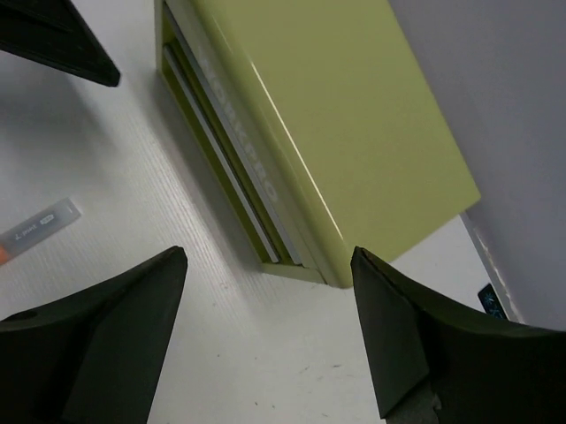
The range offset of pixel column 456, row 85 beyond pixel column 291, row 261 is 155 millimeters.
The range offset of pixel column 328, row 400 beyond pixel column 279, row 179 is 188 millimeters.
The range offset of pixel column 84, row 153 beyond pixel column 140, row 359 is 269 millimeters.
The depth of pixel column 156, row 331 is 116 millimeters.
